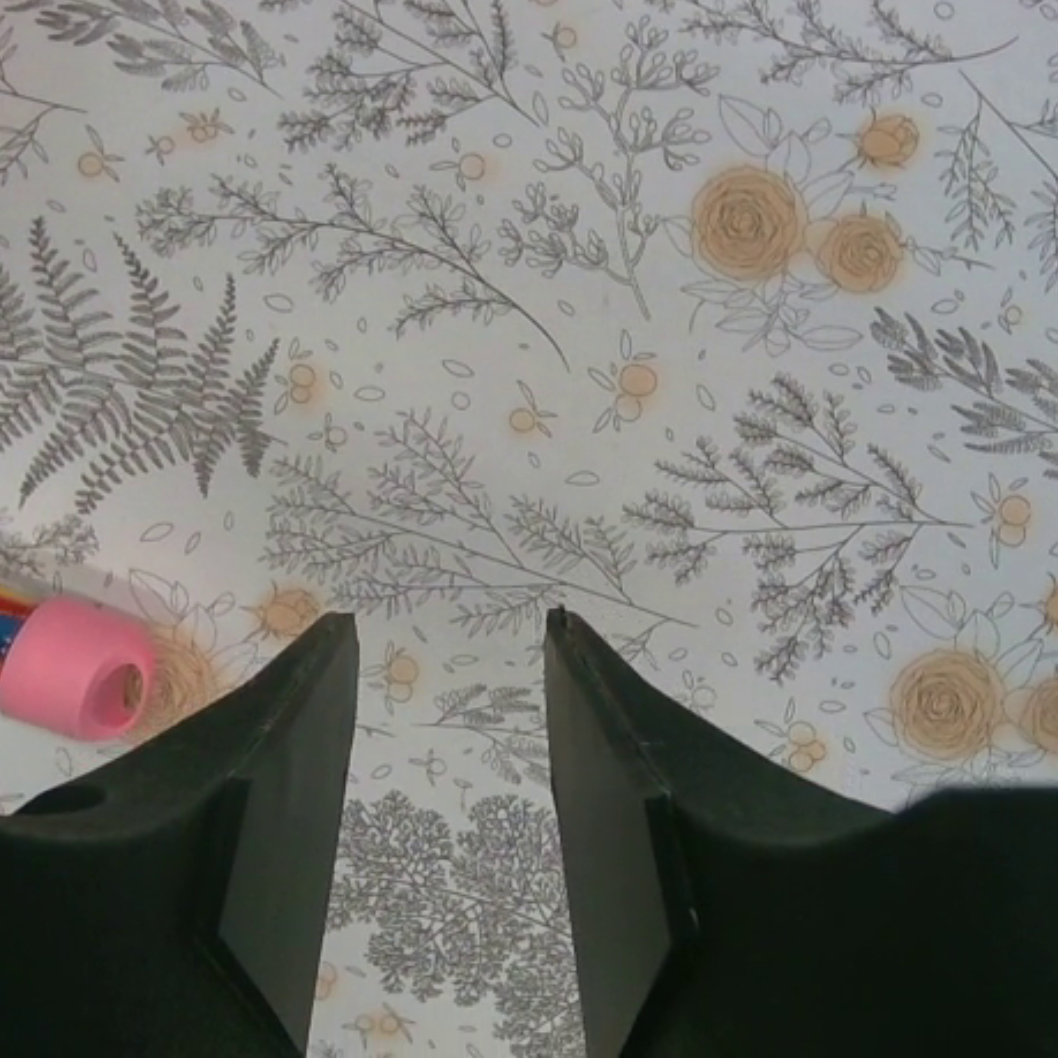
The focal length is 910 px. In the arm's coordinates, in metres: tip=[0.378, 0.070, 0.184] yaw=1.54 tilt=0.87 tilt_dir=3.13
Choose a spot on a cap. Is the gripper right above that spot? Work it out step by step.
Cap: at (79, 660)
Going straight down, the gripper lands at: (469, 566)
Gap right in the picture ≈ -0.123 m
Gap up in the picture ≈ -0.028 m
Picture right, in the arm's axes = (cos(yaw), sin(yaw)) = (cos(1.54), sin(1.54)) = (0.031, 1.000)
Picture up, in the arm's axes = (-sin(yaw), cos(yaw)) = (-1.000, 0.031)
Move = gap right · picture right + gap up · picture up = -0.123 · (0.031, 1.000) + (-0.028) · (-1.000, 0.031) = (0.024, -0.124) m
Target = tip + move = (0.378, 0.070) + (0.024, -0.124) = (0.402, -0.054) m
Distance to move = √(0.024² + (-0.124)²) = 0.126 m
Lined up (within 0.02 m)? 0.126 ≥ 0.02, so no
